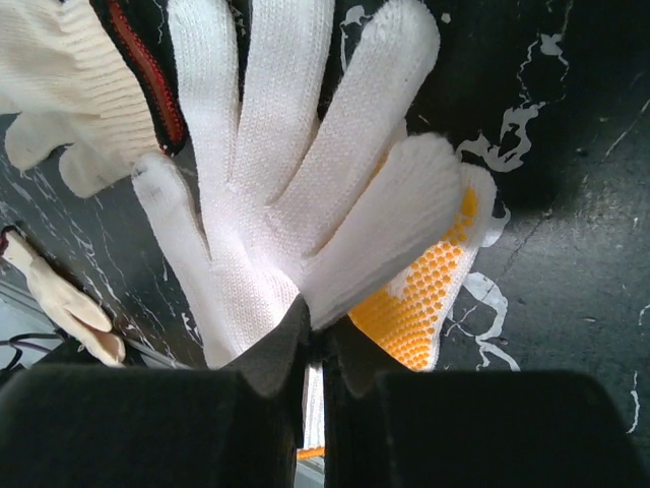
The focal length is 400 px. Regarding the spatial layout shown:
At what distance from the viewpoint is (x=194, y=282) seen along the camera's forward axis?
20.0 cm

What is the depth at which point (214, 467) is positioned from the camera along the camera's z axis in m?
0.03

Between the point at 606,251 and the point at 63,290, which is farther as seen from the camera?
the point at 63,290

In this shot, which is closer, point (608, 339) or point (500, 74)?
point (500, 74)

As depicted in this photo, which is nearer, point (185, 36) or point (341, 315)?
point (341, 315)

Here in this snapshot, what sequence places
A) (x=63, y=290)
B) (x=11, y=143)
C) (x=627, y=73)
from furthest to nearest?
(x=63, y=290) → (x=11, y=143) → (x=627, y=73)

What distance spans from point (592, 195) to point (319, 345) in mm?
91

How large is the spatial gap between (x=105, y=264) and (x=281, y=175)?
10.60 inches

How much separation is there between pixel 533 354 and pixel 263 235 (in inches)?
4.70

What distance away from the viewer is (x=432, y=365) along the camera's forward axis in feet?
0.61

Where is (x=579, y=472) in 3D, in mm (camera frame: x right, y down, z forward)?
(18, 16, 28)

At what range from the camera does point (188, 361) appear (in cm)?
37.6

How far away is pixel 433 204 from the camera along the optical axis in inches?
4.33

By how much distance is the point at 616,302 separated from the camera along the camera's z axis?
0.13 metres

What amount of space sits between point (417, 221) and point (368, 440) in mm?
84

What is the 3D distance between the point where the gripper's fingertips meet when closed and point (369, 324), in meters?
0.05

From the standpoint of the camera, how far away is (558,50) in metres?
0.10

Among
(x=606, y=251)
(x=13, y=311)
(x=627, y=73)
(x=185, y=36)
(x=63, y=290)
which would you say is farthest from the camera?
(x=13, y=311)

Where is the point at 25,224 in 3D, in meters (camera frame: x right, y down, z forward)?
(-0.303, -0.025, 0.398)

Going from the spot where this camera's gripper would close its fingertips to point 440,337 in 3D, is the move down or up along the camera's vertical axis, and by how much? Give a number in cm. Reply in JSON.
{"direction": "down", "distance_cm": 2.1}

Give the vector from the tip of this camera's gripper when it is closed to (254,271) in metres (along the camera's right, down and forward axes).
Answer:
(-0.030, -0.009, 0.031)

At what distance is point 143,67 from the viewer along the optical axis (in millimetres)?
171

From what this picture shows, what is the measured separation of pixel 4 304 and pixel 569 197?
85.5cm

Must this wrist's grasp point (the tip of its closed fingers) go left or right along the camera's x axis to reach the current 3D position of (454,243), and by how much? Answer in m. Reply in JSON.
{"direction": "right", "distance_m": 0.049}

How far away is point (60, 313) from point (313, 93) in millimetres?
432

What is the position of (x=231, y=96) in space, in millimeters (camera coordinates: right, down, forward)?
(-36, -58, 150)

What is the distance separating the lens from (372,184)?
12.2 centimetres
